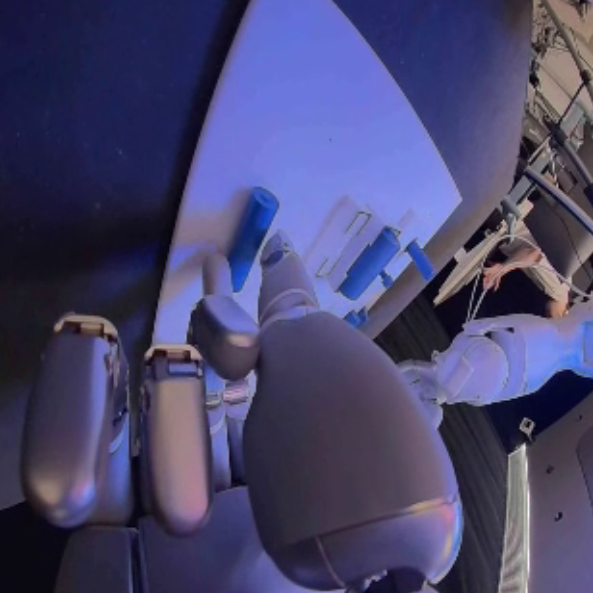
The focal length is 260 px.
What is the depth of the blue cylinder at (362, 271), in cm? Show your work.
True size ~ 6.2 cm
Edge pixels: (343, 295), (395, 233)
Apparent size = sqrt((395 - 343)**2 + (295 - 233)**2) = 81 px
Distance from the camera = focal length * true size / apparent size = 260 * 6.2 / 81 = 19.9 cm
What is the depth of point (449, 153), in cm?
19.5
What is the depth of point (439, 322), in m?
2.16
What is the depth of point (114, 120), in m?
0.07
